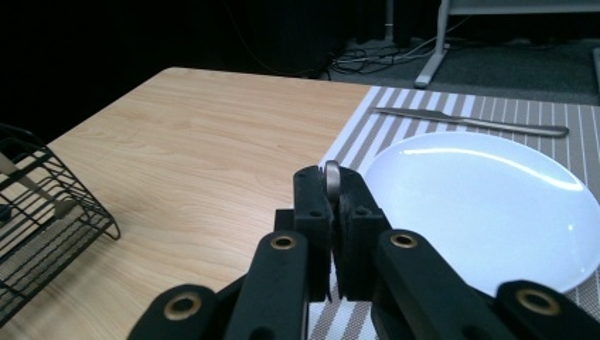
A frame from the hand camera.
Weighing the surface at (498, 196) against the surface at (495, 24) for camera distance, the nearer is the surface at (498, 196).
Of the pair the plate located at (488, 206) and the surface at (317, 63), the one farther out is the surface at (317, 63).
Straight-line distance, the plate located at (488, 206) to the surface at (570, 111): 20.2cm.
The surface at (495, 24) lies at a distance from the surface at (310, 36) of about 108.8cm.
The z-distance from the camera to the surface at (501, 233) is 27.3cm.
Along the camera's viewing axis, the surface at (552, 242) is 25.7cm out.
